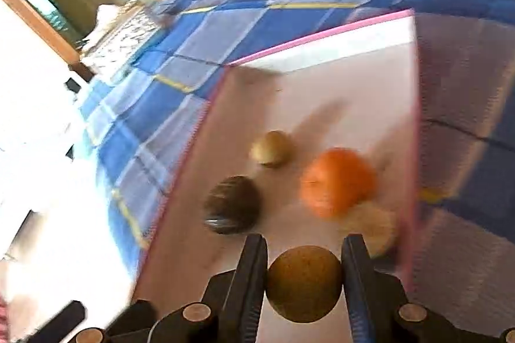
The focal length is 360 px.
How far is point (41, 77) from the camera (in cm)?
208.5
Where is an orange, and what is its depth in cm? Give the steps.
Position in the image: (338, 179)
Edges: (304, 203), (366, 161)
Size in pixels = sqrt((366 - 304)^2 + (203 - 161)^2) = 75 px
Real size ≈ 4.2 cm
Distance from the camera = focal length * real size / size in pixels = 360 * 4.2 / 75 = 20.2 cm
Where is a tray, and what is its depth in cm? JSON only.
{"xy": [338, 87], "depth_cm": 28.7}
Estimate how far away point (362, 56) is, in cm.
29.4
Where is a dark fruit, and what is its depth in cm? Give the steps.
Position in the image: (234, 203)
Edges: (232, 176), (232, 233)
Size in pixels = 233 - 176 = 57 px
Real size ≈ 4.0 cm
Distance from the camera = focal length * real size / size in pixels = 360 * 4.0 / 57 = 25.3 cm
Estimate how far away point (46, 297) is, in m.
1.471
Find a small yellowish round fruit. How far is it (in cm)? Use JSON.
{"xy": [305, 276], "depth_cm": 10.4}
